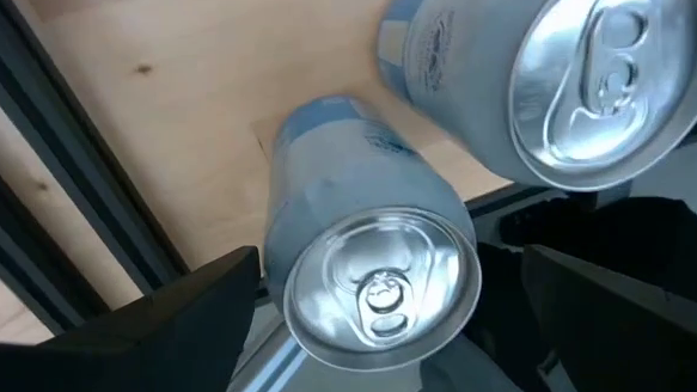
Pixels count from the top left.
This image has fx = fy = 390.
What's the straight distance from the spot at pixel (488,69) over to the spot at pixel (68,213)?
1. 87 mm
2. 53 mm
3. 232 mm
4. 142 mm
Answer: 3
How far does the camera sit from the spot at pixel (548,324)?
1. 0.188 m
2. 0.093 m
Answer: 2
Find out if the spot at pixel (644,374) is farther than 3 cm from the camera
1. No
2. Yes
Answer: 2
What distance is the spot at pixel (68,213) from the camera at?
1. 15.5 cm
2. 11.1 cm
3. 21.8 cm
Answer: 3
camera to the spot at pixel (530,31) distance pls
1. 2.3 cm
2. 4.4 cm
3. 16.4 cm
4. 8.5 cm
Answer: 4
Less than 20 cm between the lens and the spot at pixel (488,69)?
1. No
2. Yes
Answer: 2
